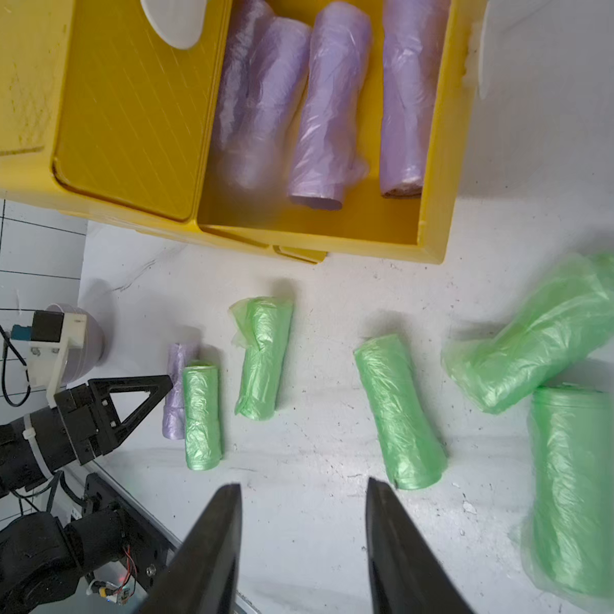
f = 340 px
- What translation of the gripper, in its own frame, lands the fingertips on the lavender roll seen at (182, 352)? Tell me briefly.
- You'd move 14.2 cm left, 13.5 cm down and 27.3 cm forward.
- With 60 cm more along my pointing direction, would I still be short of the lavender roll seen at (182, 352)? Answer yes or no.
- no
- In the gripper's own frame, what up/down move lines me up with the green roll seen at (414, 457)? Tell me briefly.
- Go 10.8 cm down.
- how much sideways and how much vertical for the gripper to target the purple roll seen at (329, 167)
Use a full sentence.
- Centering the claw on the purple roll seen at (329, 167) means moving it 1.4 cm right and 6.6 cm up.
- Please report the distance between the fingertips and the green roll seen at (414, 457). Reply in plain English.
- Distance from the fingertips to the green roll seen at (414, 457): 17.3 cm.
